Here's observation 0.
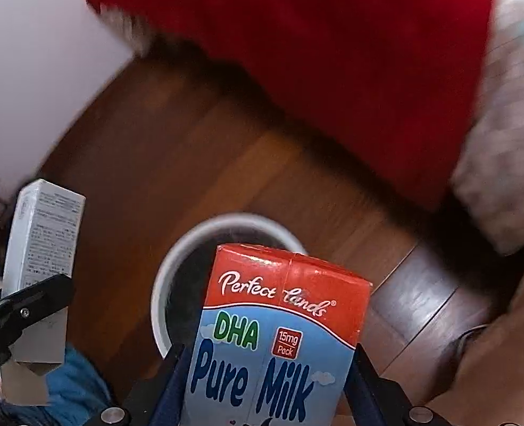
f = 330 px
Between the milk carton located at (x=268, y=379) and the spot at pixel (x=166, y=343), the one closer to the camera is the milk carton located at (x=268, y=379).
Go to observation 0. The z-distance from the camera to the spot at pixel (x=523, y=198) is 11.7 inches.
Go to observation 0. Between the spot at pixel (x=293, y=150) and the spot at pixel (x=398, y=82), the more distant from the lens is the spot at pixel (x=293, y=150).
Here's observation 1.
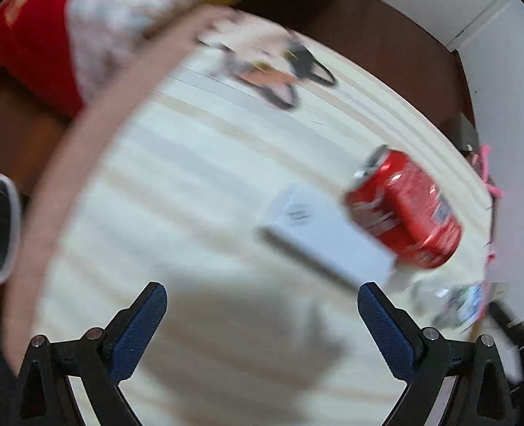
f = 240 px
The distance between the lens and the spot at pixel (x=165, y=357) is 5.7 inches.
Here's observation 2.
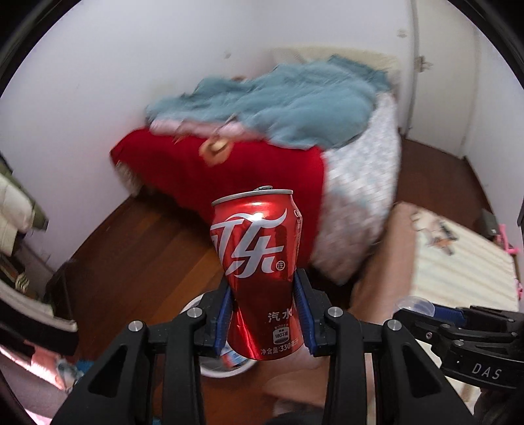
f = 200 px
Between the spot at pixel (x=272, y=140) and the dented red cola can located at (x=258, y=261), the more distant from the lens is the spot at pixel (x=272, y=140).
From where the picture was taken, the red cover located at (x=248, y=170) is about 23.5 inches away.
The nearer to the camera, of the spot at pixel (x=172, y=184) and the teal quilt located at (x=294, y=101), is the teal quilt located at (x=294, y=101).
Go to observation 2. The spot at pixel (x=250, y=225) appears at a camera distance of 3.8 inches.
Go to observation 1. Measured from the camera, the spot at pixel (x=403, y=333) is 2.6 inches away.
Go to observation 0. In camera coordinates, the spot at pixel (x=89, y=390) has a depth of 24.2 inches.
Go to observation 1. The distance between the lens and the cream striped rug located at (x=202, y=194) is 6.8 inches.
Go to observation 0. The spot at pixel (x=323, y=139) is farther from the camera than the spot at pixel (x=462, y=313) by 11.0 inches.
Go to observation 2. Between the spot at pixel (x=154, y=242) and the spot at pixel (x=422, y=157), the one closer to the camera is the spot at pixel (x=154, y=242).
